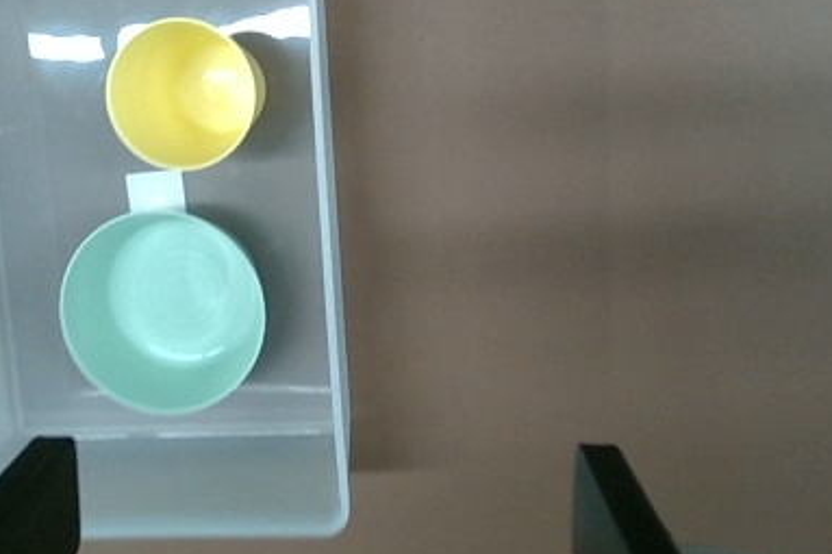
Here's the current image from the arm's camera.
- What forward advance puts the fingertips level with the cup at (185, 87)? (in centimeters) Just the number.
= 34.7
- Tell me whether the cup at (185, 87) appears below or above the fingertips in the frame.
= Above
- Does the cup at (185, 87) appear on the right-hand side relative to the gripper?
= No
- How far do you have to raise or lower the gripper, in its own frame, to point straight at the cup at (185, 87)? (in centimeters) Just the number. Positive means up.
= +8.2
